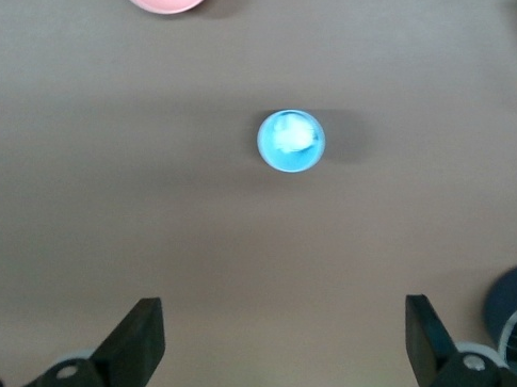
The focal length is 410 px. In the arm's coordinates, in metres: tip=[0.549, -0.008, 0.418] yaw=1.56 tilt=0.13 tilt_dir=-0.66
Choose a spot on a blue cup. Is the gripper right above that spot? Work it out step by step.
Blue cup: at (290, 135)
Going straight down, the gripper lands at: (325, 127)
Gap right in the picture ≈ -0.049 m
Gap up in the picture ≈ -0.012 m
Picture right, in the arm's axes = (cos(yaw), sin(yaw)) = (cos(1.56), sin(1.56)) = (0.011, 1.000)
Picture up, in the arm's axes = (-sin(yaw), cos(yaw)) = (-1.000, 0.011)
Move = gap right × picture right + gap up × picture up = -0.049 × (0.011, 1.000) + (-0.012) × (-1.000, 0.011) = (0.011, -0.049) m
Goal = tip + move = (0.549, -0.008) + (0.011, -0.049) = (0.560, -0.057) m
Length of the move = √(0.011² + (-0.049)²) = 0.050 m
Lined up (within 0.02 m)? 0.050 ≥ 0.02, so no
